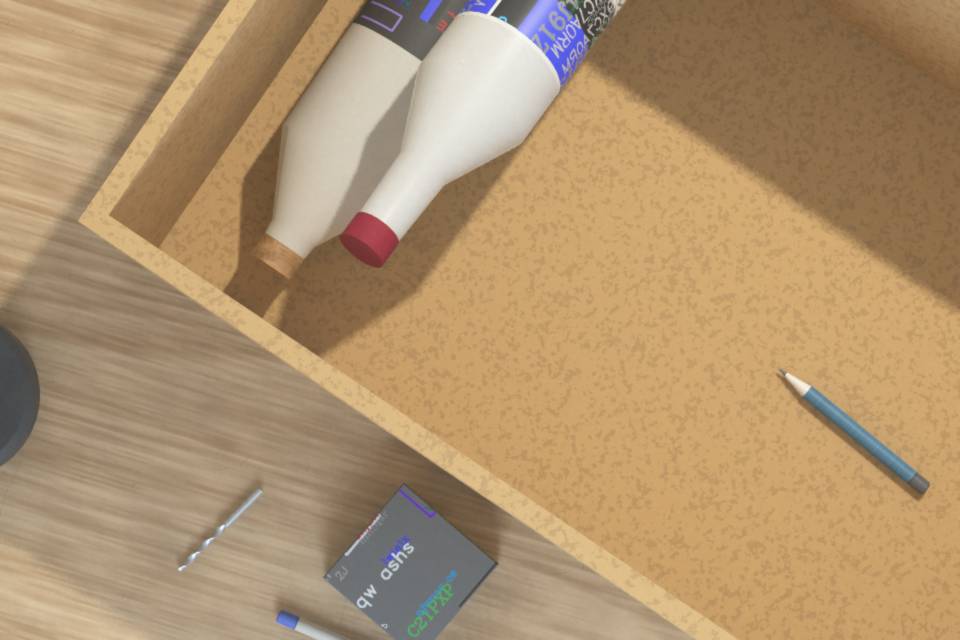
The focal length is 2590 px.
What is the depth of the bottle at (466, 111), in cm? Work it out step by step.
True size ≈ 7.1 cm
Edge pixels: (417, 75), (514, 146)
Size in pixels = √((514 − 417)² + (146 − 75)²) = 120 px
Distance from the camera = focal length × true size ÷ size in pixels = 2590 × 7.1 ÷ 120 = 153.2 cm
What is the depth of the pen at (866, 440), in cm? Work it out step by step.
True size ≈ 12.1 cm
Edge pixels: (779, 368), (926, 489)
Size in pixels = √((926 − 779)² + (489 − 368)²) = 190 px
Distance from the camera = focal length × true size ÷ size in pixels = 2590 × 12.1 ÷ 190 = 164.9 cm
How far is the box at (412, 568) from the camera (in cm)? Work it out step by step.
True size ≈ 7.9 cm
Edge pixels: (370, 618), (451, 523)
Size in pixels = √((451 − 370)² + (618 − 523)²) = 125 px
Distance from the camera = focal length × true size ÷ size in pixels = 2590 × 7.9 ÷ 125 = 163.7 cm
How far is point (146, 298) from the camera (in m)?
1.676
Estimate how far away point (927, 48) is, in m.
1.623
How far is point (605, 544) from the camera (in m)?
1.663
